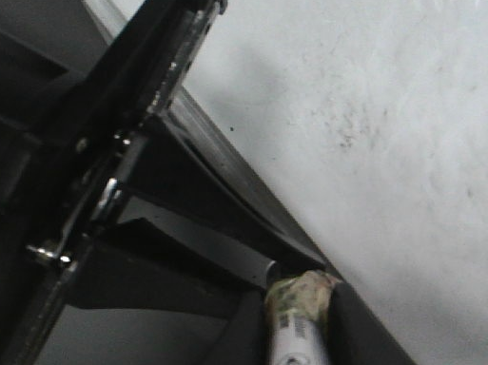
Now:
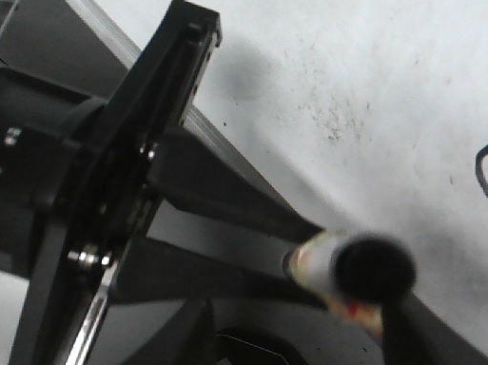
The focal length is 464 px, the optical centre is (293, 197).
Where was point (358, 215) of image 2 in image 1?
[365, 228]
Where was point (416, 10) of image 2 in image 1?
[444, 16]
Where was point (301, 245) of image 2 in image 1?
moved
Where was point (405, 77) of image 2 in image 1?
[427, 84]
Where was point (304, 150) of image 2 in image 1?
[314, 158]
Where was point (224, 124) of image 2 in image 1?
[232, 129]
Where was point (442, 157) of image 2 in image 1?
[461, 168]
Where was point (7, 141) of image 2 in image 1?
moved
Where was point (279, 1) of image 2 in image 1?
[302, 5]
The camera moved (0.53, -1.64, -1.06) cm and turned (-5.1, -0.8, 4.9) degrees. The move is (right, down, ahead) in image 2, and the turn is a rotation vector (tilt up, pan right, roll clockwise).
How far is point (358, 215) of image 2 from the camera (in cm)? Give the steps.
Same point in image 1: (365, 228)
Lens distortion: small
Without the rotation = (365, 228) rotated by (5.1, 0.8, -4.9) degrees = (372, 180)
Disparity in y = 180 − 215 = -35 px
Pixels from centre = 180 − 197 = -17 px
Depth = (focal length × move down − pixels from centre × move ahead) / disparity = (464 × (-1.64) − (-17) × (-1.06)) / (-35) = (-760.96 − 18.02) / (-35) = -778.98 / (-35) = 22.3 cm
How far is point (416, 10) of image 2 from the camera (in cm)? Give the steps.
Same point in image 1: (444, 16)
Lens distortion: small
Without the rotation = (444, 16) rotated by (5.1, 0.8, -4.9) degrees = (439, -48)
Disparity in y = -48 − 10 = -58 px
Pixels from centre = -48 − 197 = -245 px
Depth = (focal length × move down − pixels from centre × move ahead) / disparity = (464 × (-1.64) − (-245) × (-1.06)) / (-58) = (-760.96 − 259.7) / (-58) = -1020.66 / (-58) = 17.6 cm
